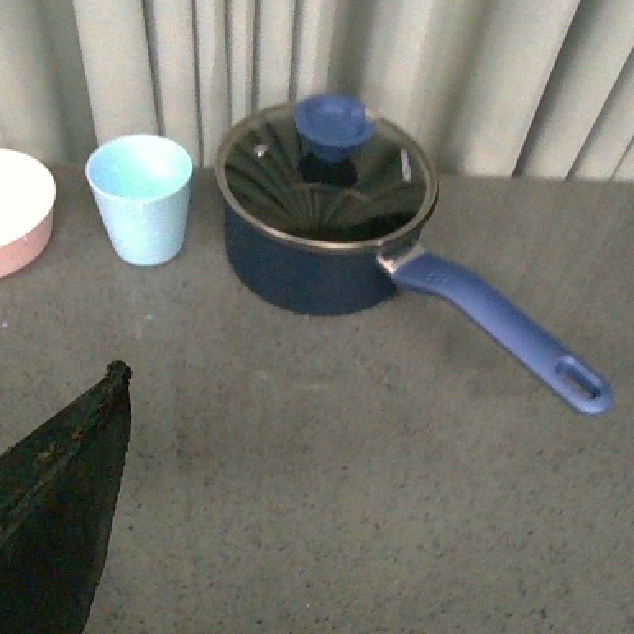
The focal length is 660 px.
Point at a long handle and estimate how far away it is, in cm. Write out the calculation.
Pixel: (421, 271)
Opposite edges: (402, 255), (610, 402)
Size in the image = √((610 − 402)² + (402 − 255)²) = 255 px
True size ≈ 16.6 cm
Depth = focal length × true size ÷ size in the image = 660 × 16.6 ÷ 255 = 43.0 cm
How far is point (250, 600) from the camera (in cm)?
35.5
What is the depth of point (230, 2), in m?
0.498
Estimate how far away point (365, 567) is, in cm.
37.5
